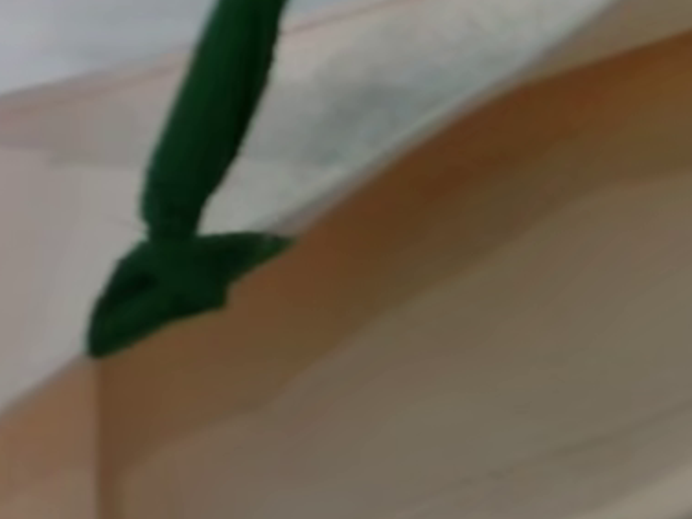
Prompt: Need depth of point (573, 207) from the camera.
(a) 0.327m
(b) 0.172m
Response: (a)

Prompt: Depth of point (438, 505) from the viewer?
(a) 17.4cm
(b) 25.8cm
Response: (b)

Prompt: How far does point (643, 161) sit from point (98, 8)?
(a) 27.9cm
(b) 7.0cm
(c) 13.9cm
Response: (a)

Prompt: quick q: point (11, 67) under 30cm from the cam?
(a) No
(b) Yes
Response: (a)

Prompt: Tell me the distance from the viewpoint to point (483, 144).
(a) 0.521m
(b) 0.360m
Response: (b)

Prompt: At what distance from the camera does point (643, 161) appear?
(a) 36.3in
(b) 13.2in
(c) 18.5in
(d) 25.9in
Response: (b)

